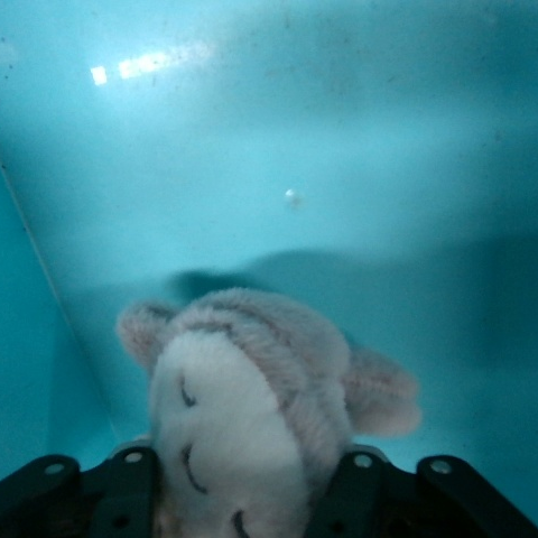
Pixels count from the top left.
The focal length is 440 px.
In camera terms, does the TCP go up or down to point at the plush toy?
Up.
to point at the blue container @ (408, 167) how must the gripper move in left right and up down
6 centimeters to the right and 10 centimeters up.
